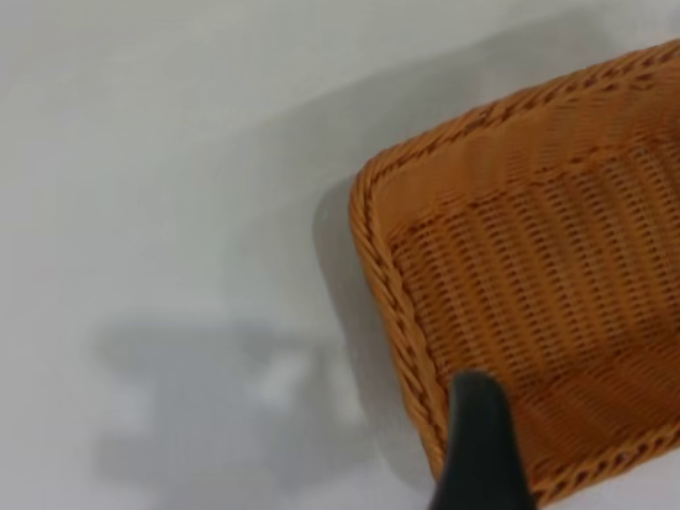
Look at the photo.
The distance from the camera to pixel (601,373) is 0.450 m.
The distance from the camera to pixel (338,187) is 0.457 m.
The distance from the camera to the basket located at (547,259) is 0.466 m.
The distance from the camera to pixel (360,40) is 0.481 m.
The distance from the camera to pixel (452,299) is 0.453 m.
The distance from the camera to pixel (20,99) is 0.437 m.
